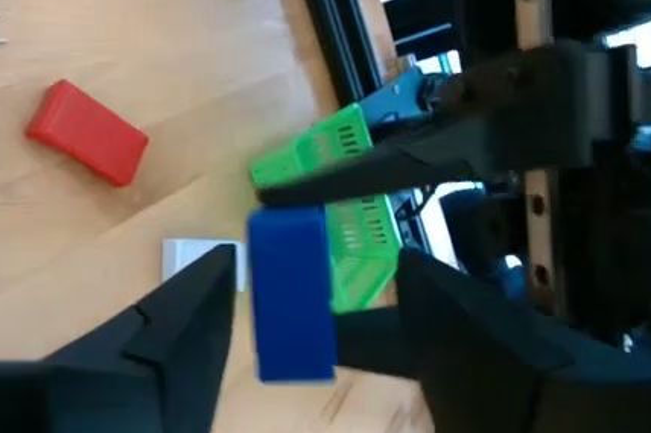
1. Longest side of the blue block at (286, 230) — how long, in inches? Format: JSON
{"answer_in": 1.4}
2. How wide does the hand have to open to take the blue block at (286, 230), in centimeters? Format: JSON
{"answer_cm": 1.6}
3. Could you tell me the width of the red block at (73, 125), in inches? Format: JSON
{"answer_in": 1.3}
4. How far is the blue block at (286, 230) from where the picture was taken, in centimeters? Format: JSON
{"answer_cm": 9.8}
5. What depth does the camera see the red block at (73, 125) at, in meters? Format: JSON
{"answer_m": 0.265}
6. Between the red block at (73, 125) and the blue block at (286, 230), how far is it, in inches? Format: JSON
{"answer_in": 8.0}
